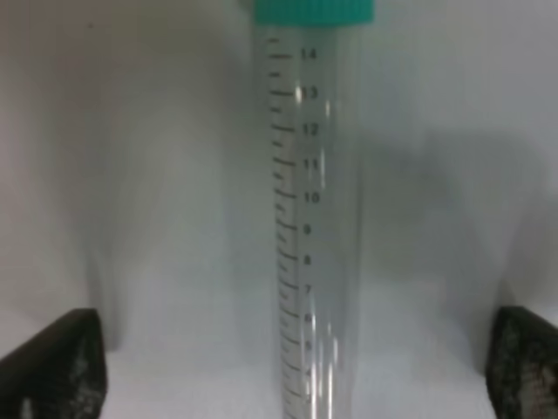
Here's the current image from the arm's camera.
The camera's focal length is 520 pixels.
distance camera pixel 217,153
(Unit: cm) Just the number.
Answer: 11.3
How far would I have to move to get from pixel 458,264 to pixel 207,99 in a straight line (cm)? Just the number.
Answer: 6.5
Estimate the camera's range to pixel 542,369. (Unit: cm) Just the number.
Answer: 9.9
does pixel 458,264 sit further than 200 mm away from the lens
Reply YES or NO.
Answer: NO.
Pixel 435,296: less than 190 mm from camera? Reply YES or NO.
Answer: YES.
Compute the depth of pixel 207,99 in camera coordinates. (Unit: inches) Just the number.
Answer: 4.3
